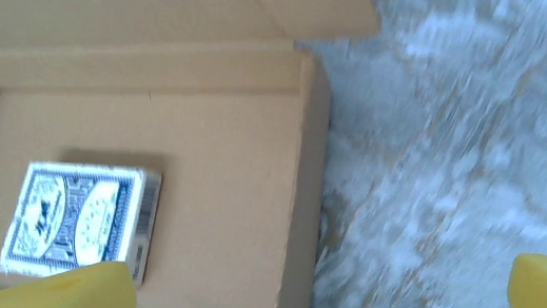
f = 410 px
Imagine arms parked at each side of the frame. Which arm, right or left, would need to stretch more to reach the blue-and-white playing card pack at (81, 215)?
right
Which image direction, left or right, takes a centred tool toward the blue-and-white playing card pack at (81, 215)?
left
